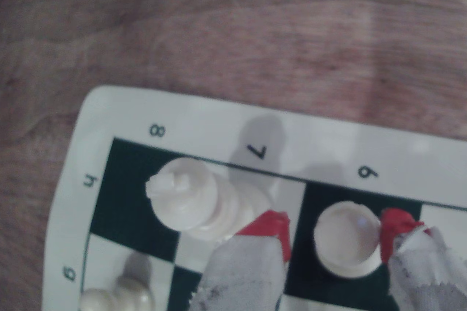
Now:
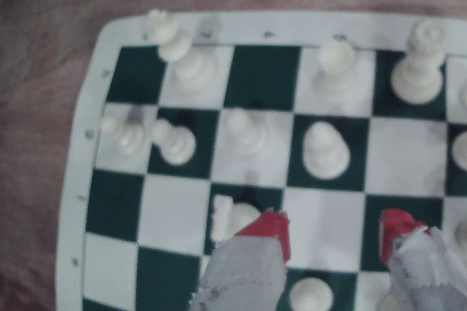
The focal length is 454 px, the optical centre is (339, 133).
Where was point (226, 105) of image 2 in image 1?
[288, 289]
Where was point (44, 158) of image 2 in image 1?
[13, 277]
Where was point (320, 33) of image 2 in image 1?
[453, 181]
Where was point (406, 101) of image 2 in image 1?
out of view
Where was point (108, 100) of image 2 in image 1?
[94, 227]
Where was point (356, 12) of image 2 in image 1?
out of view
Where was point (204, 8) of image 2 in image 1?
[254, 97]
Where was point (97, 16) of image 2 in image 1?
[81, 69]
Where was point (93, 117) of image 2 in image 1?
[72, 247]
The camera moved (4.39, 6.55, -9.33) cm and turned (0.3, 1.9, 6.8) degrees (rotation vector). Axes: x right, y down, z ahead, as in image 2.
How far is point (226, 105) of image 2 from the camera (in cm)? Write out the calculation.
Same point in image 1: (288, 289)
Lens distortion: too large to triangulate
Depth by eye ≈ 22.6 cm
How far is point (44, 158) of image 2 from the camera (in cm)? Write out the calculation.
Same point in image 1: (13, 277)
Lens distortion: too large to triangulate
Depth by eye ≈ 22.1 cm
